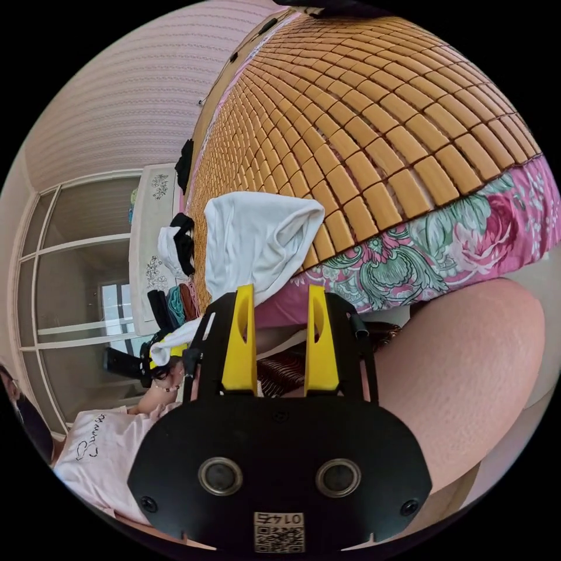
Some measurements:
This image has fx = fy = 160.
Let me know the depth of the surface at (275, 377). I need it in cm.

38.7 cm.

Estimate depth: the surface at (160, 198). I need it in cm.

127.9 cm.

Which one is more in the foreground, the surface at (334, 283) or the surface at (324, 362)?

The surface at (324, 362).

